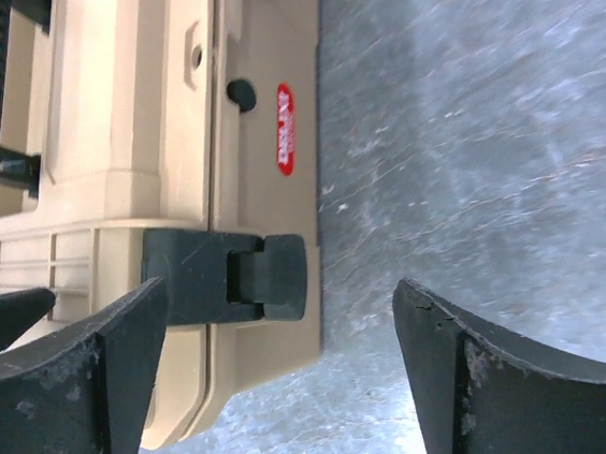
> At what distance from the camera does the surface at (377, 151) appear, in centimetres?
37.9 centimetres
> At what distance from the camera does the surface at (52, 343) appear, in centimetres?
8.7 centimetres
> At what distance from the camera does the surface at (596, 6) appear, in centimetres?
30.1 centimetres
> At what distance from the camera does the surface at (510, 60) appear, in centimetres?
32.6 centimetres
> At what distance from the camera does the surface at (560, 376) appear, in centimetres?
6.6 centimetres
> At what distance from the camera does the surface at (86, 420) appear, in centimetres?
8.5 centimetres
